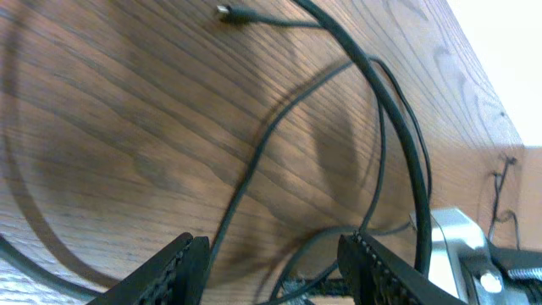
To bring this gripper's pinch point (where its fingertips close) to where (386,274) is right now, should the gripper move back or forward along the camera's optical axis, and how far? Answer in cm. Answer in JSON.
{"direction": "back", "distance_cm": 2.9}

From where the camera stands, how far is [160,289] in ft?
0.21

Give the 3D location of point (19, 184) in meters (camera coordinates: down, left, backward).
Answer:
(0.013, 0.104, -0.112)

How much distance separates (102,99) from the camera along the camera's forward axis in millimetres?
129

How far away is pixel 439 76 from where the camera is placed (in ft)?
1.22

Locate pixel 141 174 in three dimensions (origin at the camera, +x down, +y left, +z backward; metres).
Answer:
(0.011, 0.067, -0.140)

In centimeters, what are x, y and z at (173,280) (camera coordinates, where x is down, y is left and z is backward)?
(3.4, 2.7, -7.3)

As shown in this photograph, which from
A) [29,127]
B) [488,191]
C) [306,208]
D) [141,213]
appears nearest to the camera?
[29,127]

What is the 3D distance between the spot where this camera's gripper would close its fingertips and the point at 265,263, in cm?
10.5

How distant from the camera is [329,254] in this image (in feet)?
0.77

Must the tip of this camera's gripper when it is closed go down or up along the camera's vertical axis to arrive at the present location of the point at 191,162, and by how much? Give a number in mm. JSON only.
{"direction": "up", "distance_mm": 28}

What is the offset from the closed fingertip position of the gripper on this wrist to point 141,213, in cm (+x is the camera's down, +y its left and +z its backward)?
(-0.3, 6.7, -4.5)

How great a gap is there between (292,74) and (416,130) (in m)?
0.20

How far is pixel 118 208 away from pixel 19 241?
3.7 cm

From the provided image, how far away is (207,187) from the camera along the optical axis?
0.16 meters

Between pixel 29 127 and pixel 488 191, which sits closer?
pixel 29 127

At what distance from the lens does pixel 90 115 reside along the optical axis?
12.6 centimetres

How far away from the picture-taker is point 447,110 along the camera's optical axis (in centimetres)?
39.0

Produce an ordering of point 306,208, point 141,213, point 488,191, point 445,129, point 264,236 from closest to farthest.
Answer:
point 141,213, point 264,236, point 306,208, point 445,129, point 488,191

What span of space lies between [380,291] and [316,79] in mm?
179

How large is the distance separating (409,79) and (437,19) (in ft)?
0.40

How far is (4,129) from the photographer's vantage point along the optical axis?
0.356ft

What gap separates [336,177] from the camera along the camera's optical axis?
0.777 feet

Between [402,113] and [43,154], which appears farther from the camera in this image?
[402,113]

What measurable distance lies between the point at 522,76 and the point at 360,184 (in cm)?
46.6

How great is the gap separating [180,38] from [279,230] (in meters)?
0.14

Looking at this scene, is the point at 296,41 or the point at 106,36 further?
the point at 296,41
